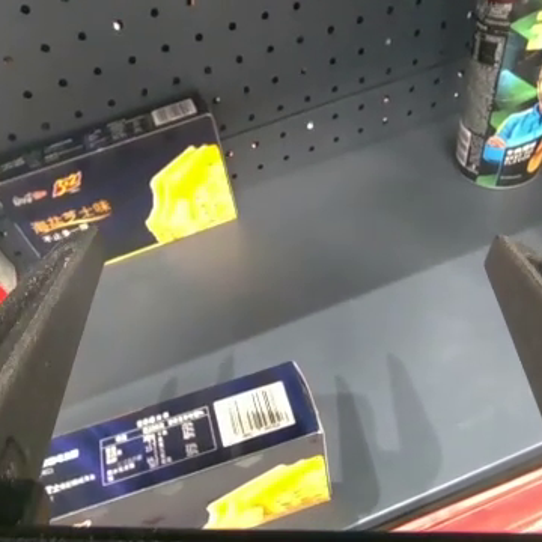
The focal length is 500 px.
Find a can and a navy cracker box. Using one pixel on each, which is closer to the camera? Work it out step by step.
Can: at (535, 32), depth ≈ 31.1 cm
Navy cracker box: at (124, 178), depth ≈ 36.1 cm
Comparison: 31.1 < 36.1
Answer: can
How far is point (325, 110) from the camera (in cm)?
42.1
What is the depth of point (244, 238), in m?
0.41
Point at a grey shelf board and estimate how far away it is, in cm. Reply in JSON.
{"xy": [337, 285], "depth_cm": 36.8}
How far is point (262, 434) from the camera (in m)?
0.19
